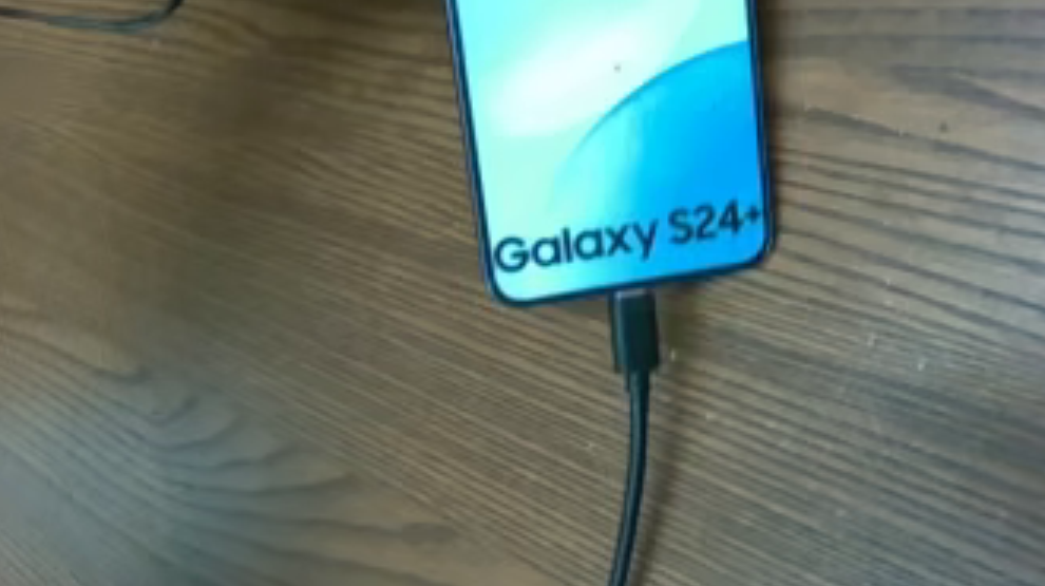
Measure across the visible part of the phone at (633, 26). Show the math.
True span: about 7.4 cm
Edge pixels: (453, 40), (753, 17)
Span in the image = sqrt((753 - 453)^2 + (40 - 17)^2) = 301 px
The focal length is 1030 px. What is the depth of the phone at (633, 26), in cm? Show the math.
Depth = focal length * true span / span in the image = 1030 * 7.4 / 301 = 25.3 cm
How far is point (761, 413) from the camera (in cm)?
27.3
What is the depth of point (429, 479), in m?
0.351
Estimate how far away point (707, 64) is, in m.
0.253
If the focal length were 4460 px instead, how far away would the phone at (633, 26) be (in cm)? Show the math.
Depth = focal length * true span / span in the image = 4460 * 7.4 / 301 = 109.6 cm
